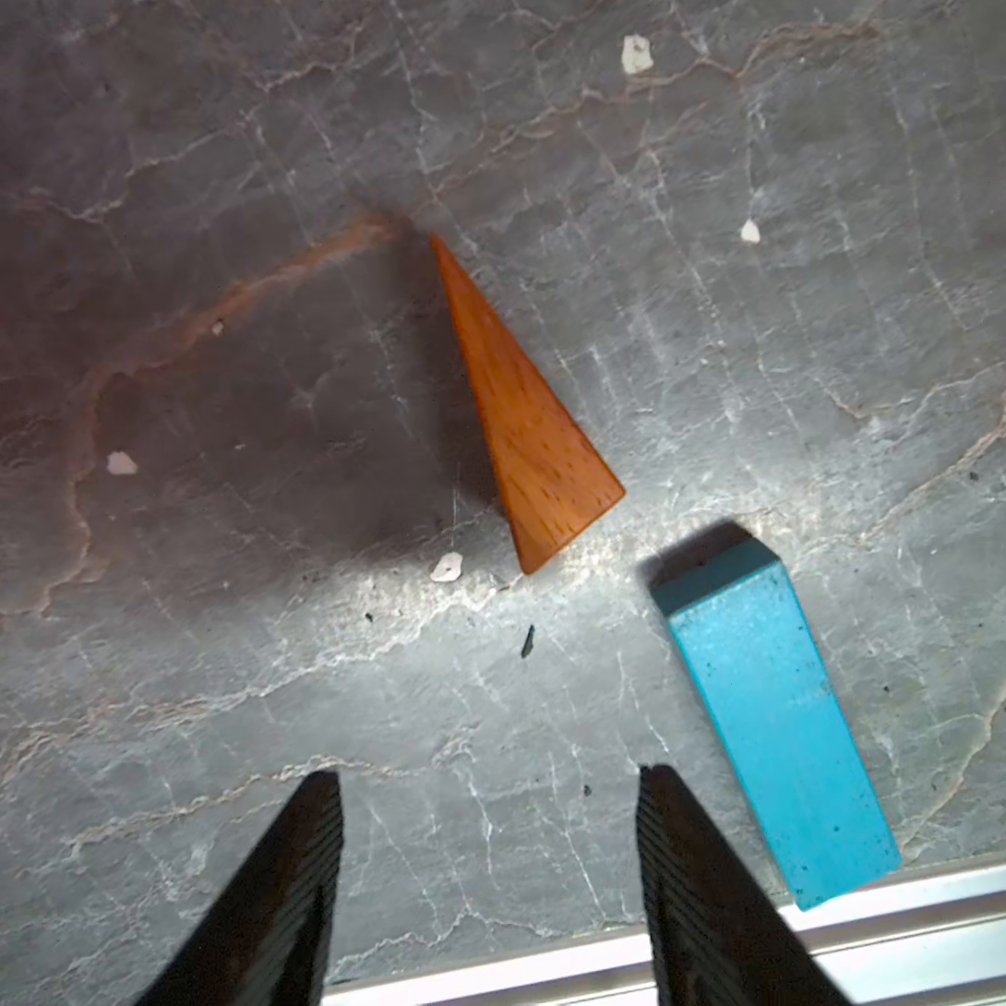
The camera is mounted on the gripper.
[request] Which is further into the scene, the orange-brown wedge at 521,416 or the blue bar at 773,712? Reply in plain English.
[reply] When the orange-brown wedge at 521,416 and the blue bar at 773,712 are compared by camera distance, the farther is the blue bar.
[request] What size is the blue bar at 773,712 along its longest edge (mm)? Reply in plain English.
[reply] The maximum extent of the blue bar at 773,712 is roughly 97 mm.
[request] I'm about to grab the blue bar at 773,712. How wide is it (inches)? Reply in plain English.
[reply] The width of the blue bar at 773,712 is 1.1 in.
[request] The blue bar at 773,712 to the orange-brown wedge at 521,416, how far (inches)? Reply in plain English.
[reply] Measured point to point, the blue bar at 773,712 and the orange-brown wedge at 521,416 are 3.8 in apart.
